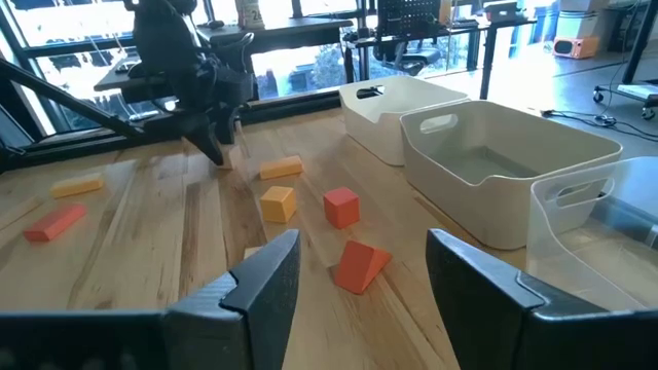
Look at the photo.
* **lens-to-red block at pixel (359, 264) distance:** 288 mm
* **point (589, 104) depth estimate:** 3034 mm
* **extra camera distance point (88, 304) compared to point (515, 297):** 230 mm
* **depth of point (468, 20):** 2792 mm
